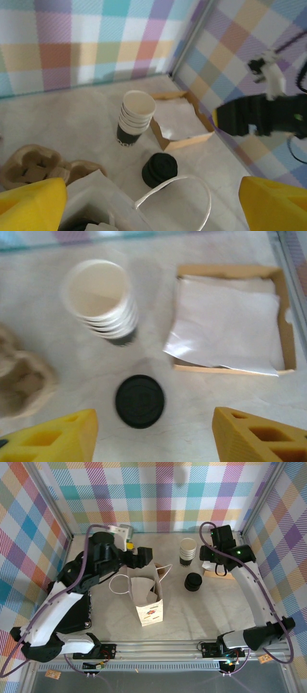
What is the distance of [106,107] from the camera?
2.203ft

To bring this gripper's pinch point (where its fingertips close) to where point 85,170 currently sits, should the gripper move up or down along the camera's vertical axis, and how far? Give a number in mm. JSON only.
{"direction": "down", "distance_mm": 96}

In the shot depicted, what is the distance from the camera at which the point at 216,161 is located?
2.236ft

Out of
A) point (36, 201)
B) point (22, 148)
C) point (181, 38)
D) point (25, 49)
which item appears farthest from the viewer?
point (181, 38)

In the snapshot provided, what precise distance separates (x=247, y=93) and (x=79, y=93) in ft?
2.063

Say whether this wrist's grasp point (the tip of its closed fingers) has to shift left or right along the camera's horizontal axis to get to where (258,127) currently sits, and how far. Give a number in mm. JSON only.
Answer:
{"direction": "right", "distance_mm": 159}

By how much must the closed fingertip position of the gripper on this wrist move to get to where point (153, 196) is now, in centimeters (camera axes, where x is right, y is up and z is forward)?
(0.7, -18.8, 43.4)

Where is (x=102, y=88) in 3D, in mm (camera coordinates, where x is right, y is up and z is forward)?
(-188, 107, 727)

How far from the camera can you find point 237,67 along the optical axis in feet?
2.388

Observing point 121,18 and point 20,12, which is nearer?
point 20,12

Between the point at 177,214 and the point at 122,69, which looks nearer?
the point at 177,214

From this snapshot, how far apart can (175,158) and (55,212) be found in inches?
22.51

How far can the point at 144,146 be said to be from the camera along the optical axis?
62.2 centimetres

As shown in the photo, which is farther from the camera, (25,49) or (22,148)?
(25,49)

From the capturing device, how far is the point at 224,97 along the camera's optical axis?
80.4 cm

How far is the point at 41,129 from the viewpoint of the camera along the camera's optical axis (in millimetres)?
540

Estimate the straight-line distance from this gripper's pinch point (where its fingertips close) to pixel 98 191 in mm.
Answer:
201

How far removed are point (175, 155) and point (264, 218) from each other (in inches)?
22.65

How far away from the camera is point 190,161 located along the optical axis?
0.643 m

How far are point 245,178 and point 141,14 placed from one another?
0.660 meters

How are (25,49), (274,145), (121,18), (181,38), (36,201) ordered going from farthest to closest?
1. (181,38)
2. (274,145)
3. (121,18)
4. (25,49)
5. (36,201)

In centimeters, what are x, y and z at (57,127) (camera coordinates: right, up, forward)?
(-28.0, -3.3, 56.2)

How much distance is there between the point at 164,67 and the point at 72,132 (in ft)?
1.818

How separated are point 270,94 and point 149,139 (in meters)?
0.414

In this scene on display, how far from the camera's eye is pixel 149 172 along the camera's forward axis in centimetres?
51.4

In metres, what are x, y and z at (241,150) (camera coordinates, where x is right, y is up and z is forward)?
(0.387, -0.147, 0.794)

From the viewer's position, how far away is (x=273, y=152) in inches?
27.34
